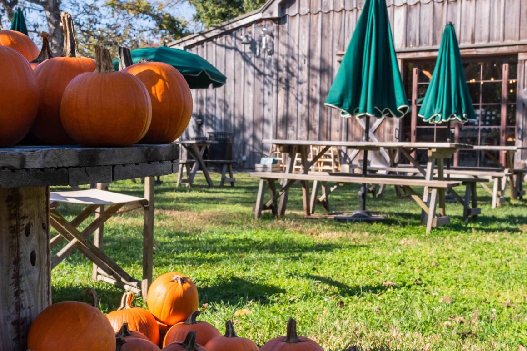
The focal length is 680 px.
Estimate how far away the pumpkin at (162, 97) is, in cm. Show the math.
Edge pixels: (147, 61), (171, 142)
Real size ≈ 30.9 cm
Apparent size = √((171 - 147)² + (142 - 61)²) = 84 px
Depth = focal length · real size / apparent size = 680 · 30.9 / 84 = 250.1 cm
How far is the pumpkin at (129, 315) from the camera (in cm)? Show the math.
Edge pixels: (121, 299), (159, 342)
Real size ≈ 26.9 cm
Apparent size = √((159 - 121)² + (342 - 299)²) = 57 px
Depth = focal length · real size / apparent size = 680 · 26.9 / 57 = 320.9 cm
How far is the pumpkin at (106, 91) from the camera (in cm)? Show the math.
Edge pixels: (101, 47), (101, 146)
Real size ≈ 30.1 cm
Apparent size = 146 - 47 = 99 px
Depth = focal length · real size / apparent size = 680 · 30.1 / 99 = 206.7 cm
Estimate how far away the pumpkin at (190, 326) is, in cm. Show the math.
Edge pixels: (162, 345), (219, 332)
Real size ≈ 27.1 cm
Apparent size = √((219 - 162)² + (345 - 332)²) = 58 px
Depth = focal length · real size / apparent size = 680 · 27.1 / 58 = 317.7 cm
